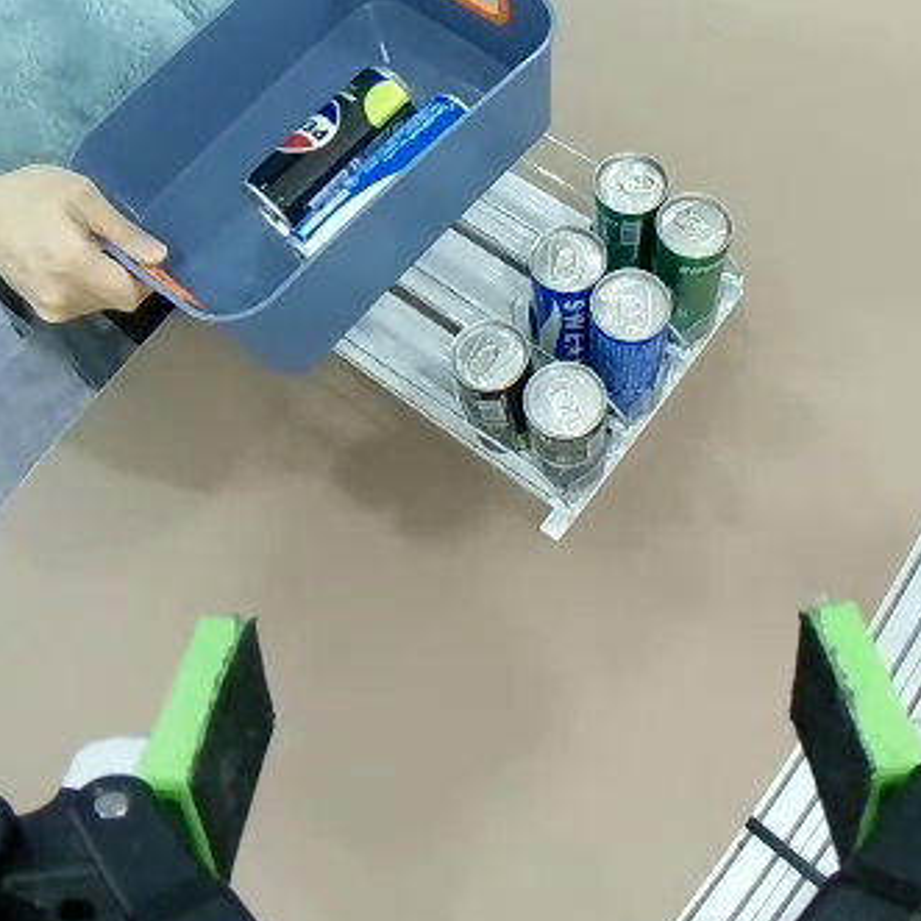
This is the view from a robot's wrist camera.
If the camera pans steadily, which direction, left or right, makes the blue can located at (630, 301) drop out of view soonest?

Left

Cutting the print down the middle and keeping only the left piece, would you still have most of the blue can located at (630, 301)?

No

